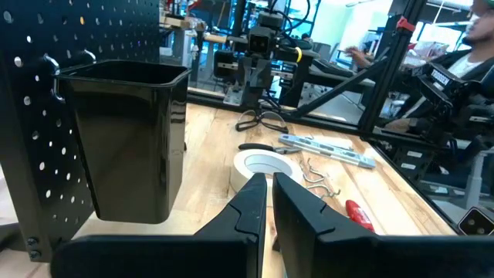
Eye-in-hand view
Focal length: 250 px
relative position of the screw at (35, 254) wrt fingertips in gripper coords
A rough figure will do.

The screw at (35, 254) is 191 millimetres left, 106 millimetres down and 67 millimetres forward.

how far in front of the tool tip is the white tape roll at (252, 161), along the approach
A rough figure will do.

Estimated 304 millimetres.

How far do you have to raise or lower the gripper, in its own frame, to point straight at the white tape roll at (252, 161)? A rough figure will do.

For the arm to point straight at the white tape roll at (252, 161), its up/down shift in gripper coordinates is 126 millimetres down.

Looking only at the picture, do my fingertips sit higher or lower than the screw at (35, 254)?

The fingertips are higher in the picture.

